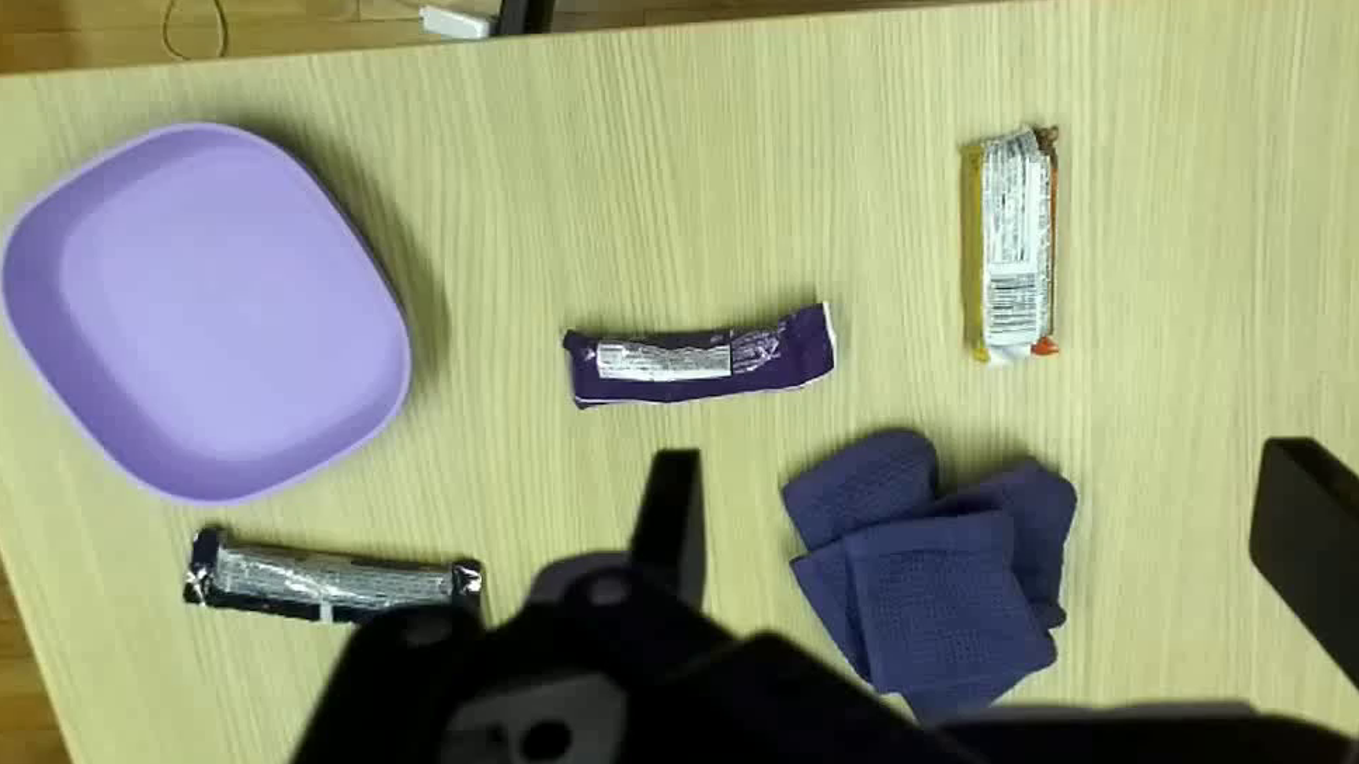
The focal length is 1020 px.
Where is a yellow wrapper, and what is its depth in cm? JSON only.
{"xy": [1010, 226], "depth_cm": 52.4}
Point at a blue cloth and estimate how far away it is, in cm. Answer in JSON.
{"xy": [956, 587], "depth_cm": 53.5}
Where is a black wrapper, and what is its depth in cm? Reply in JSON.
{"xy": [333, 583], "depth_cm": 58.0}
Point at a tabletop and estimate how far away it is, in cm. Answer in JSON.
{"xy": [1285, 226], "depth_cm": 55.3}
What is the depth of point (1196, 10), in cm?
51.6
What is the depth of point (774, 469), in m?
0.589
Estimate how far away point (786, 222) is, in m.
0.545
